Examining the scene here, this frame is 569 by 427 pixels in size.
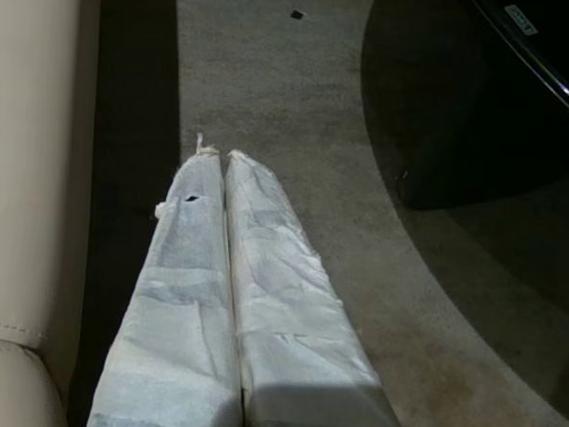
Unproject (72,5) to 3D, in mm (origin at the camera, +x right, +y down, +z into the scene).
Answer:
(-130, -129, 363)

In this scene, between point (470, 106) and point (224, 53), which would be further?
point (224, 53)

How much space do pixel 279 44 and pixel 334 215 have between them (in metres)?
0.29

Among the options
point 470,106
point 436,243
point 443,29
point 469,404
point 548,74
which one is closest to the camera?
point 548,74

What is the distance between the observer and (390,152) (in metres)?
0.91

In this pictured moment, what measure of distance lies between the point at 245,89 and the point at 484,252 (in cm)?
38.8

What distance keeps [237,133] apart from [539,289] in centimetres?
43.8

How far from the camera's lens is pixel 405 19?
103.7cm

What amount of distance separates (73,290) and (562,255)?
745mm

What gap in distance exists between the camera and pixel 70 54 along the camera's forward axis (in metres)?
0.35

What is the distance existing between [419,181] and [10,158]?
1.940ft

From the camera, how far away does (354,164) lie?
884 mm

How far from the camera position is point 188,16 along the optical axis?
3.078 ft

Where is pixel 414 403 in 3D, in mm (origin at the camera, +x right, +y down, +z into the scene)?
(144, 218, 751)

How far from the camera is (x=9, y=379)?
0.857ft

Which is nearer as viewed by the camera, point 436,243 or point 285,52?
point 436,243

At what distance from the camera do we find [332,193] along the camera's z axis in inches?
33.63

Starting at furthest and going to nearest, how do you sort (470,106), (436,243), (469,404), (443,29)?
(443,29), (436,243), (469,404), (470,106)

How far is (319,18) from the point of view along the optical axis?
99.9 cm

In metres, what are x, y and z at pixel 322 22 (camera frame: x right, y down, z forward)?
(0.055, -0.299, 0.996)

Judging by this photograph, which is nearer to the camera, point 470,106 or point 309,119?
point 470,106

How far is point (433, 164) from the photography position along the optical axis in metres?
0.76

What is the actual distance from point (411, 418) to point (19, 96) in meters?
0.59
